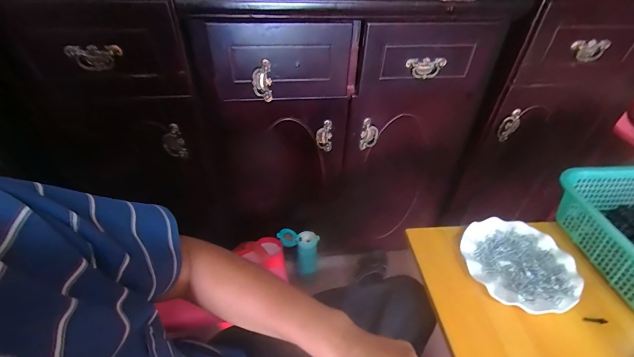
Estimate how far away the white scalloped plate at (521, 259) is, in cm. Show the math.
Opposite edges: (461, 236), (580, 298)
Real size ≈ 23.4 cm
Size in pixels = √((580 - 461)² + (298 - 236)²) = 134 px
Focal length ≈ 330 px
Depth = focal length × real size / size in pixels = 330 × 23.4 / 134 = 57.6 cm
